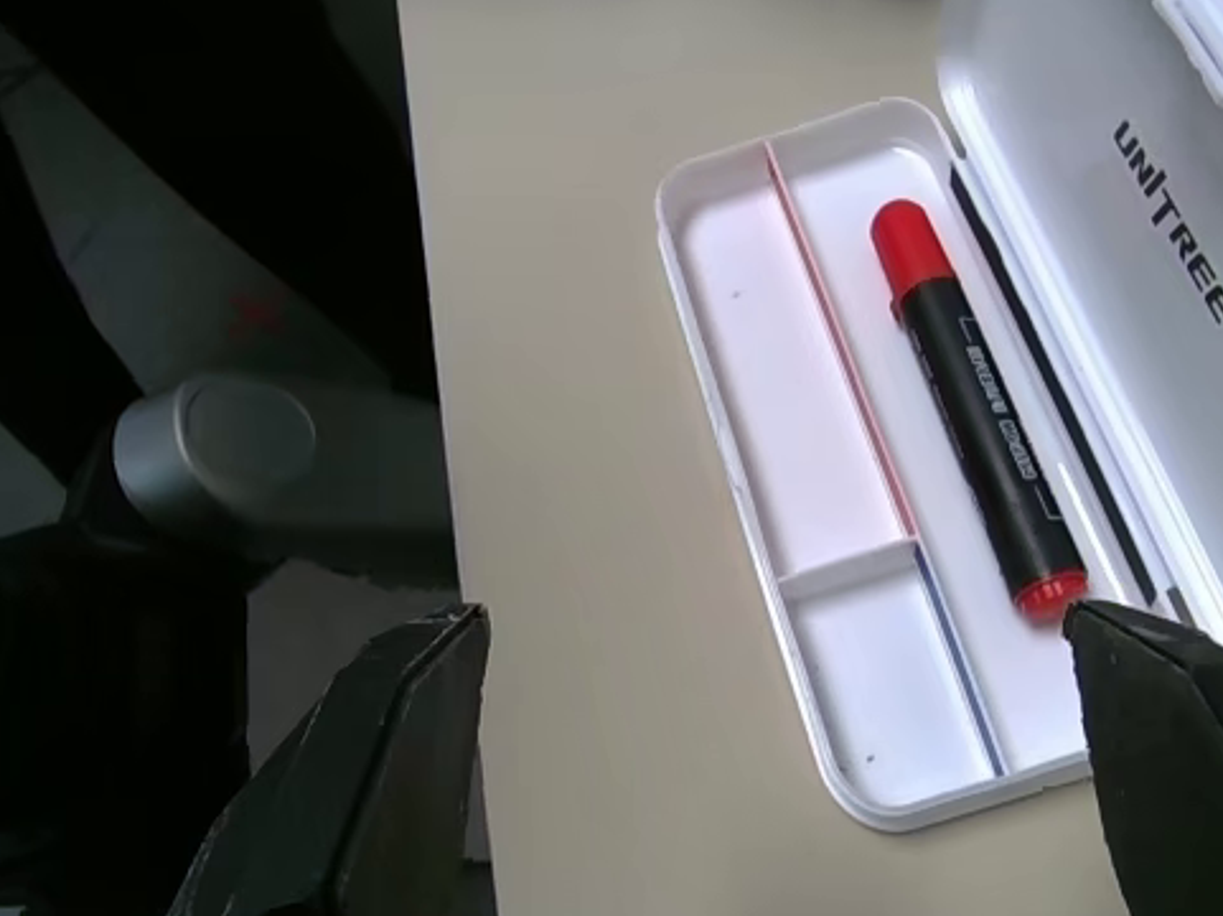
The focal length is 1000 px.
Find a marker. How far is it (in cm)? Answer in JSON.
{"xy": [1031, 538], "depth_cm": 23.7}
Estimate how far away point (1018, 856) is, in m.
0.23
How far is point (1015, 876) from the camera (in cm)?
22.3
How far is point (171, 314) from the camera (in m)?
1.32
